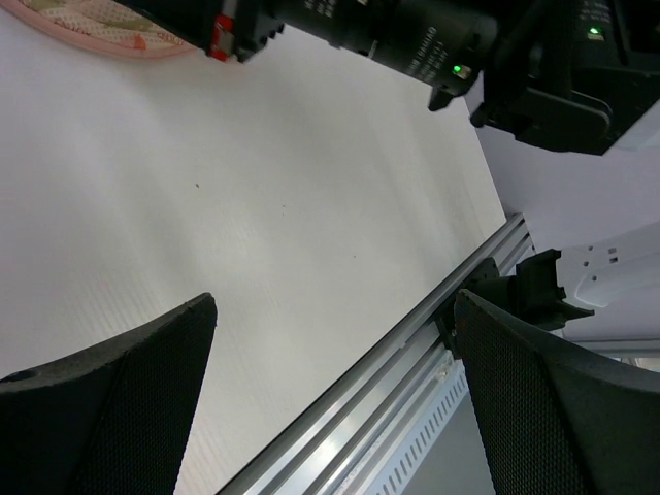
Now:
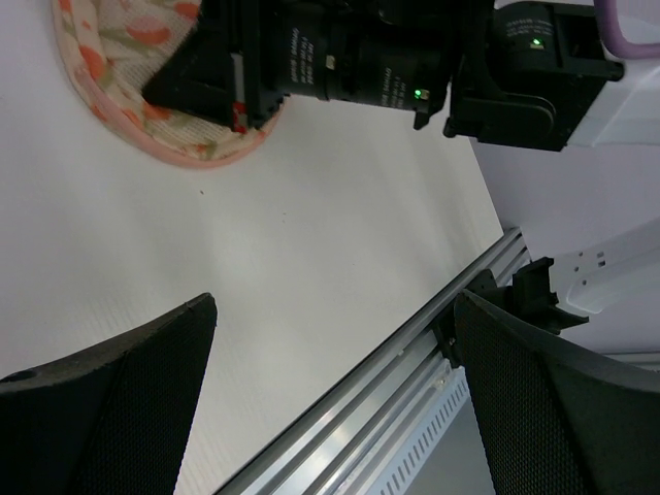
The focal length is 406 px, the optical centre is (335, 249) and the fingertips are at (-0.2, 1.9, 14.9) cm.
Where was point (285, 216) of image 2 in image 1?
[284, 208]
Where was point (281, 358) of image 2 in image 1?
[281, 354]
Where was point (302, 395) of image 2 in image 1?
[302, 393]
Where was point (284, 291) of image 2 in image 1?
[283, 284]
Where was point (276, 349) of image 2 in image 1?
[277, 344]
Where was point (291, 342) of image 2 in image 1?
[291, 338]
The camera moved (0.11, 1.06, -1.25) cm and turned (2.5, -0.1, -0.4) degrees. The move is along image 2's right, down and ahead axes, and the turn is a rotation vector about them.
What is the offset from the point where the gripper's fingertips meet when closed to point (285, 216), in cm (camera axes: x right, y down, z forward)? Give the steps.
Match in image 1: (284, 208)
Lens distortion: small
Corrected for the turn = (284, 208) rotated by (-2.5, 0.1, 0.4) degrees = (285, 225)
Shift in y = 225 − 216 = 9 px, too small to triangulate
Estimated depth ≈ 38.5 cm
Right of the camera = (x − centre x) × depth / focal length = (285 − 335) × 38.5 / 406 = -4.7 cm
Down from the camera = (y − centre y) × depth / focal length = (216 − 249) × 38.5 / 406 = -3.1 cm
Offset = (right, down, depth) − fingertips = (-4.7, -3.1, 38.5) − (-0.2, 1.9, 14.9) = (-4.5, -5.0, 23.6) cm
Between the fingers? no
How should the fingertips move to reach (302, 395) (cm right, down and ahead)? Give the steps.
Match in image 1: (302, 393)
Lens distortion: small
Corrected for the turn = (302, 393) rotated by (-2.5, 0.1, 0.4) degrees = (301, 413)
Shift in y = 413 − 395 = 18 px
Pixels from centre = 413 − 249 = 164 px
Depth = (focal length × move down − pixels from centre × move ahead) / shift = (406 × 1.06 − 164 × (-1.25)) / 18 = (430.36 − (-205)) / 18 = 635.36 / 18 = 35.3 cm
Right of the camera = (x − centre x) × depth / focal length = (302 − 335) × 35.3 / 406 = -2.9 cm
Down from the camera = (y − centre y) × depth / focal length = (395 − 249) × 35.3 / 406 = 12.7 cm
Offset = (right, down, depth) − fingertips = (-2.9, 12.7, 35.3) − (-0.2, 1.9, 14.9) = (-2.7, 10.8, 20.4) cm
Between the fingers? no
